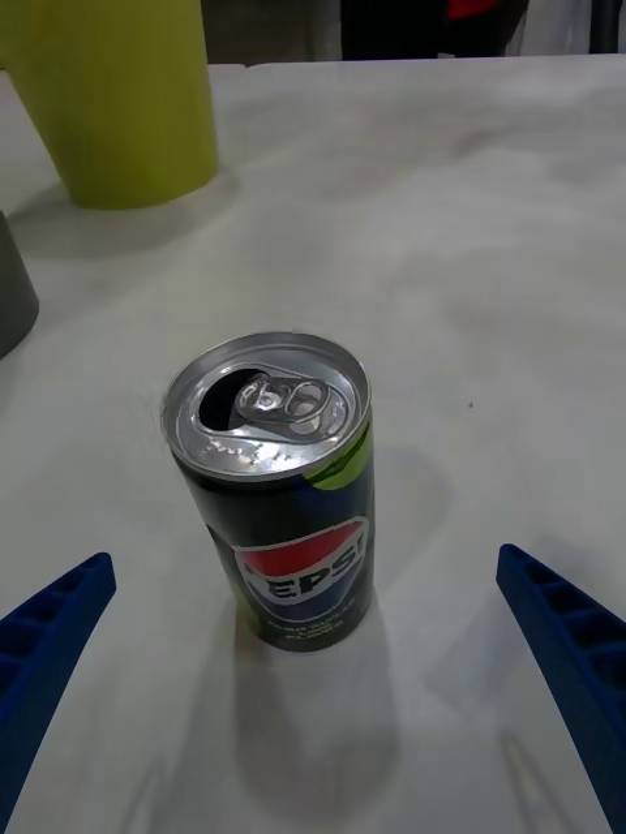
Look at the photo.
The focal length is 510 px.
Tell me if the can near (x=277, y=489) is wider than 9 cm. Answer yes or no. No.
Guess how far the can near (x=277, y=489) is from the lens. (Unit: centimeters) 11.3 cm.
